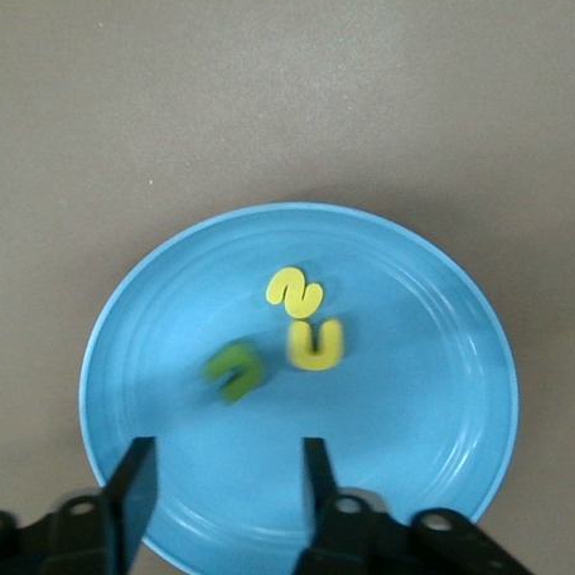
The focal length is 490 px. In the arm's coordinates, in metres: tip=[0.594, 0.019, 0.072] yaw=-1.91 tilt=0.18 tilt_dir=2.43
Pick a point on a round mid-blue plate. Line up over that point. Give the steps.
Round mid-blue plate: at (405, 400)
Where the gripper would land: (246, 373)
Gap right in the image ≈ 0.075 m
Gap up in the image ≈ -0.015 m
Image right, in the arm's axes = (cos(yaw), sin(yaw)) = (cos(-1.91), sin(-1.91)) = (-0.333, -0.943)
Image up, in the arm's axes = (-sin(yaw), cos(yaw)) = (0.943, -0.333)
Move = gap right × image right + gap up × image up = 0.075 × (-0.333, -0.943) + (-0.015) × (0.943, -0.333) = (-0.039, -0.066) m
Goal = tip + move = (0.594, 0.019) + (-0.039, -0.066) = (0.555, -0.047) m
Length of the move = √((-0.039)² + (-0.066)²) = 0.077 m
Already lined up (within 0.02 m)? 0.077 ≥ 0.02, so no
